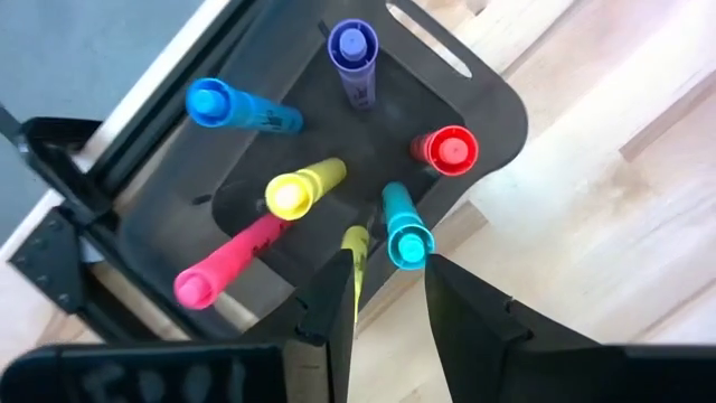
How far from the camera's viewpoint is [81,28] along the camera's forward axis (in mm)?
1090

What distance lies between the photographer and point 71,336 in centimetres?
30.1

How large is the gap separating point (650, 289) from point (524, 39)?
20.0cm

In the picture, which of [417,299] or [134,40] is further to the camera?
[134,40]

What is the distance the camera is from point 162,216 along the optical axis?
27.8 centimetres

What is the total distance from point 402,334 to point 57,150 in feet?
0.920

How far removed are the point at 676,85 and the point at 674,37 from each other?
3.0cm

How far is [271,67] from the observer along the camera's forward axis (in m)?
0.251

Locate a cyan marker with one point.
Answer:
(404, 227)

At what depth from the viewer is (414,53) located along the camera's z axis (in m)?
0.243

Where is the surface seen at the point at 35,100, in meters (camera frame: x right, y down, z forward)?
(-1.042, -0.335, 1.147)

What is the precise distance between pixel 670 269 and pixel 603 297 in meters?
0.049

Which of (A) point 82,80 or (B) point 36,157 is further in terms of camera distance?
(A) point 82,80

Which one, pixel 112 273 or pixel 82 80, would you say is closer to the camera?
pixel 112 273

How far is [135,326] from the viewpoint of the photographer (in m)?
0.287

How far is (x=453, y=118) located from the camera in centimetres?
24.9

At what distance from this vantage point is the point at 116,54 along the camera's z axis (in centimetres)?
109.5

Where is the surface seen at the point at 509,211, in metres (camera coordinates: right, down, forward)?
(0.106, 0.004, 0.259)
